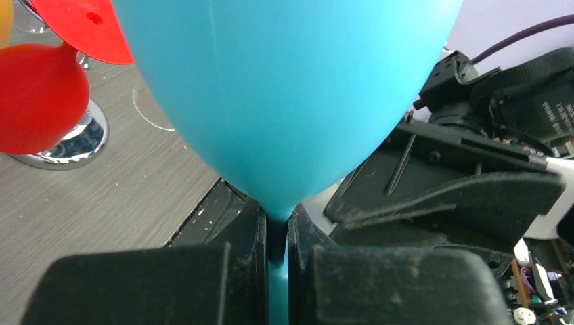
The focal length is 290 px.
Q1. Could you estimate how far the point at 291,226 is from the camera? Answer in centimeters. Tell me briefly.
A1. 10 centimetres from the camera.

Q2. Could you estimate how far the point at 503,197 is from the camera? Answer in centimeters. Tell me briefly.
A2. 16 centimetres or so.

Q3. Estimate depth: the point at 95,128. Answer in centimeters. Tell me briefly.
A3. 48 centimetres from the camera.

